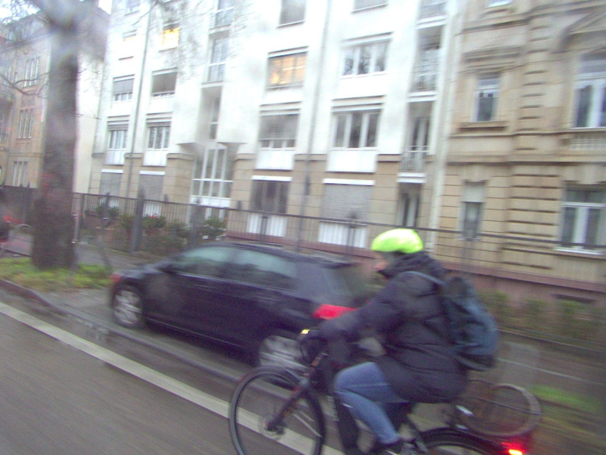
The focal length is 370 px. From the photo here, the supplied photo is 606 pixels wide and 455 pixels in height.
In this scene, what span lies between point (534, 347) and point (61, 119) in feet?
33.1

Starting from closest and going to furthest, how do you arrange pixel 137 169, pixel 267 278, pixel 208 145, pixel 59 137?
pixel 267 278 → pixel 59 137 → pixel 208 145 → pixel 137 169

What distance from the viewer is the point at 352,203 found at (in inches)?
604

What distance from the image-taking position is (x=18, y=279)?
6687 mm

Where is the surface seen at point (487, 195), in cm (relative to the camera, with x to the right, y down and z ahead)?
(629, -106, 1320)

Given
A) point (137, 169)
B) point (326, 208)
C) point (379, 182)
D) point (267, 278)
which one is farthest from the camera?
point (137, 169)

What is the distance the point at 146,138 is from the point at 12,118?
1698 cm

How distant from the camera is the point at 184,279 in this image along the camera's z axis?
15.4ft

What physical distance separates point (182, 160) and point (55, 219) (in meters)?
13.4

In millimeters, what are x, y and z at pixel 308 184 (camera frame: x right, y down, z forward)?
(221, -1783, 16314)

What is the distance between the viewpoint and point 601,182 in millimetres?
11612

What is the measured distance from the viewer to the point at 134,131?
22.1 meters

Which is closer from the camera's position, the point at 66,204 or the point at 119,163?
the point at 66,204

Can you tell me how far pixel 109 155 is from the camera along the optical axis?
23.5 metres

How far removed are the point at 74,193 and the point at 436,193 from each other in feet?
37.8

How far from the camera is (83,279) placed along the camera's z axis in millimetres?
7230

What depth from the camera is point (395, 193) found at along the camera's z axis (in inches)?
572

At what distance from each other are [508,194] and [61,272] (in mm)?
13079

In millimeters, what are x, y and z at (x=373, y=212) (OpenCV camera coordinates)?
(2752, -560, 14866)

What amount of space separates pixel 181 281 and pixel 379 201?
1123cm

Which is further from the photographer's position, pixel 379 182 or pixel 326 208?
pixel 326 208

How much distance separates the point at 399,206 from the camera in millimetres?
15017

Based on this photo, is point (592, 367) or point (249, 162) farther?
point (249, 162)
